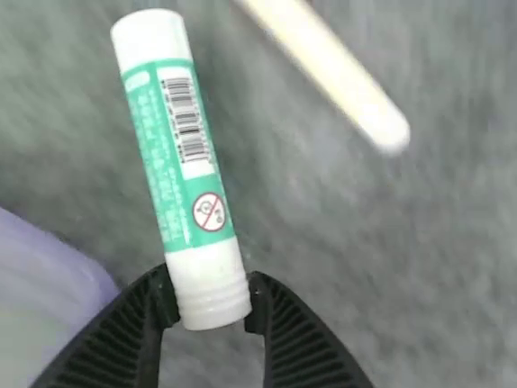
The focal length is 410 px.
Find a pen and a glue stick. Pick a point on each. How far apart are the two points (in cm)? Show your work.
Pen: at (328, 75), depth: about 12.3 cm
Glue stick: at (176, 152), depth: about 10.8 cm
Difference across the image: about 5.0 cm
Depth difference = 12.3 - 10.8 = 1.5 cm
Straight-line distance = sqrt(difference across the image^2 + depth difference^2) = sqrt(5.0^2 + 1.5^2) = 5.2 cm
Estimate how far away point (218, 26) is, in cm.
12.0
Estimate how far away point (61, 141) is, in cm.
12.4
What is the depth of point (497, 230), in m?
0.135
